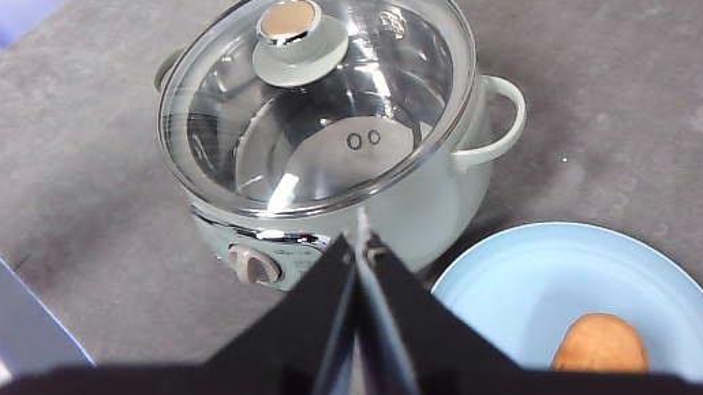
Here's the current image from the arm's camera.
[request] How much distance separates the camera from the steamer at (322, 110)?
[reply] About 55.6 cm.
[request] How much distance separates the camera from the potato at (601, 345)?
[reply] About 36.3 cm.
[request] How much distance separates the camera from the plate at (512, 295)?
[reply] About 44.6 cm.
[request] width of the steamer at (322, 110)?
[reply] About 23.4 cm.
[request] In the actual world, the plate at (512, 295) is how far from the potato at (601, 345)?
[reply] About 8.9 cm.
